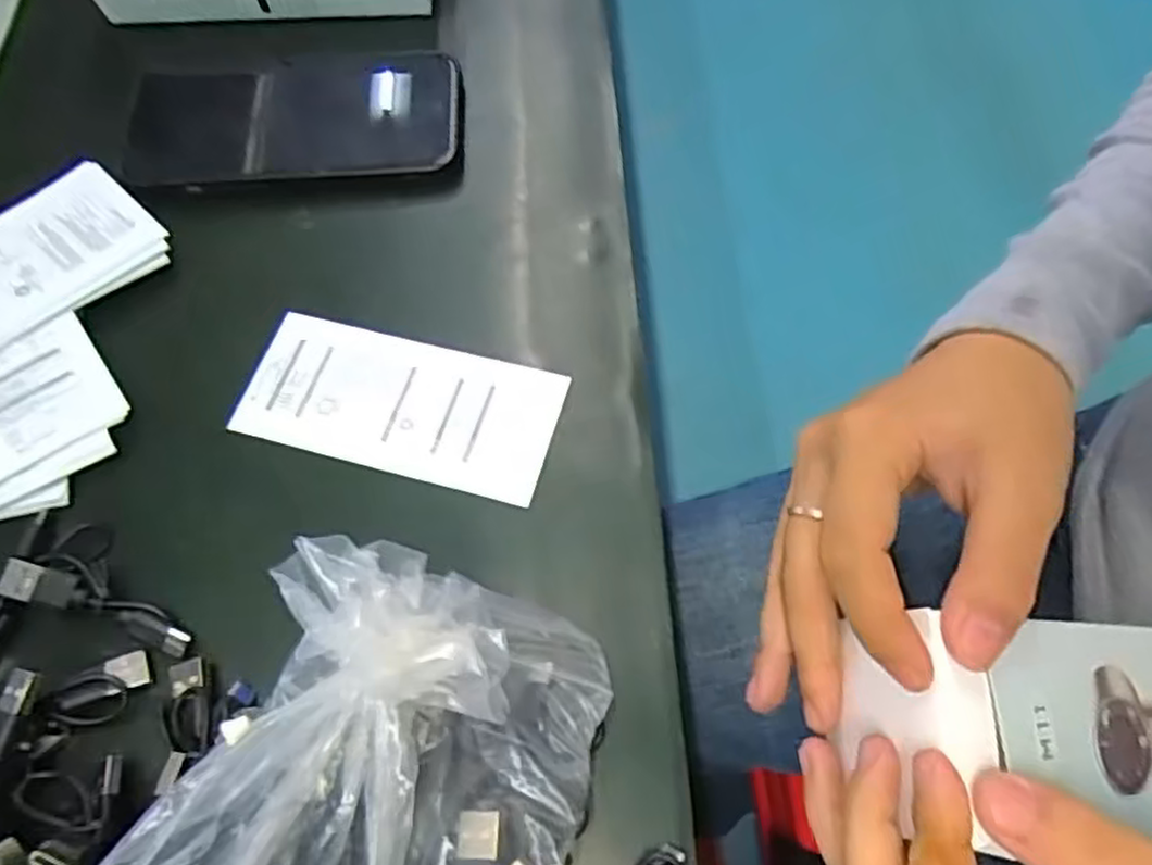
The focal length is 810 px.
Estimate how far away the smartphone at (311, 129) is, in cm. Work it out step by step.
Opposite edges: (128, 129), (461, 107)
Actual size across the view ~ 15.0 cm
Apparent size = sqrt((461 - 128)**2 + (129 - 107)**2) = 334 px
Depth = focal length * actual size / apparent size = 810 * 15.0 / 334 = 36.4 cm
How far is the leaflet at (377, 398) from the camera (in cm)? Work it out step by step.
Opposite edges: (255, 370), (551, 446)
Actual size across the view ~ 11.6 cm
Apparent size = sqrt((551 - 255)**2 + (446 - 370)**2) = 306 px
Depth = focal length * actual size / apparent size = 810 * 11.6 / 306 = 30.7 cm
